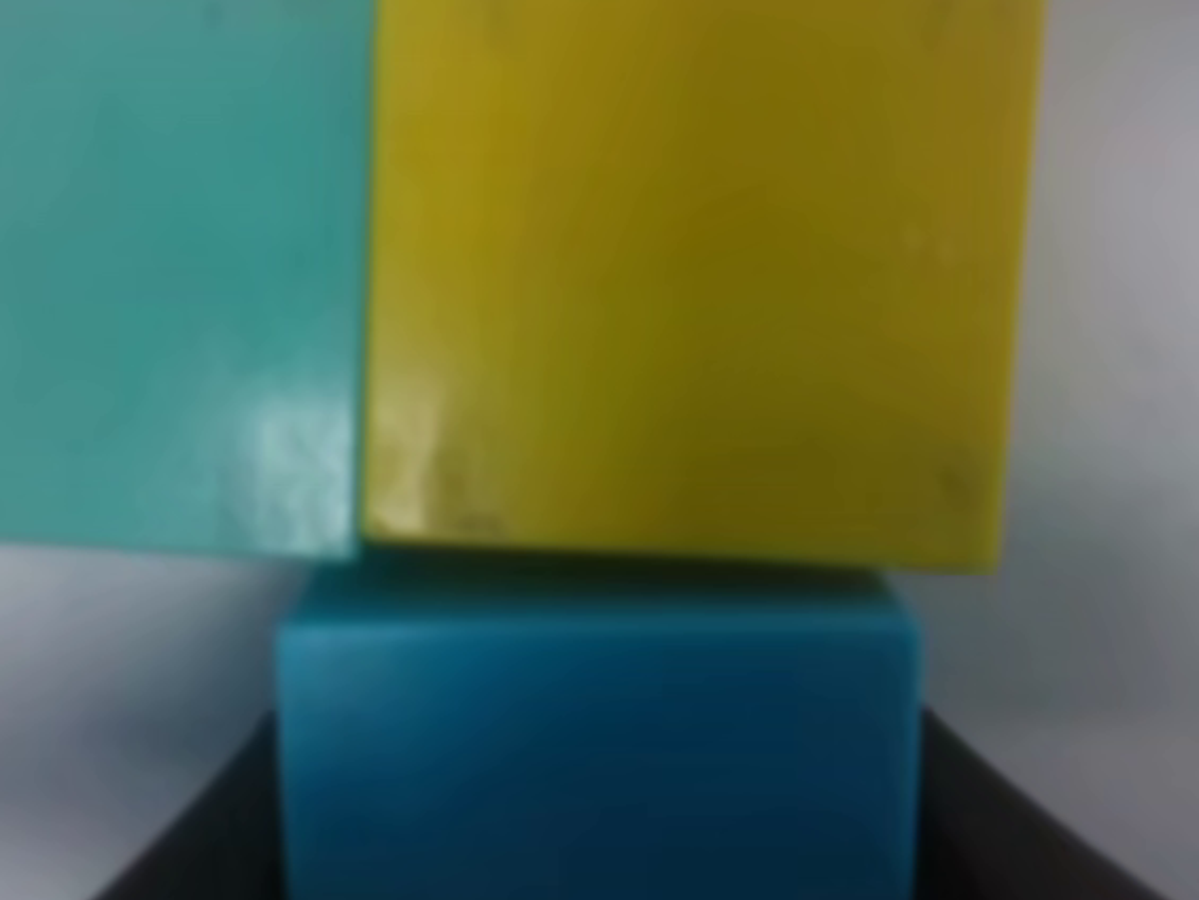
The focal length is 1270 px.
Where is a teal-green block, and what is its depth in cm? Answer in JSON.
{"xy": [105, 215], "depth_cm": 7.5}
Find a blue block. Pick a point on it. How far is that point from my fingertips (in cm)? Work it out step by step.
Where the fingertips would meet: pixel (571, 741), depth ≈ 12.0 cm
Blue block: pixel (591, 748), depth ≈ 8.1 cm
Forward = object depth − fingertip depth = 8.1 − 12.0 = -3.9 cm
Right of the fingertips ≈ 0.0 cm
Down from the fingertips ≈ -1.0 cm
Total distance = √(forward² + right² + down²) = √((-3.9)² + 0.0² + (-1.0)²) = 4.0 cm
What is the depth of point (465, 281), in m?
0.073
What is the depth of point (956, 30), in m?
0.071
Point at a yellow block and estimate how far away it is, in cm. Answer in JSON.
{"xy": [697, 215], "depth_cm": 7.2}
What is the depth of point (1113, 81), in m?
0.103
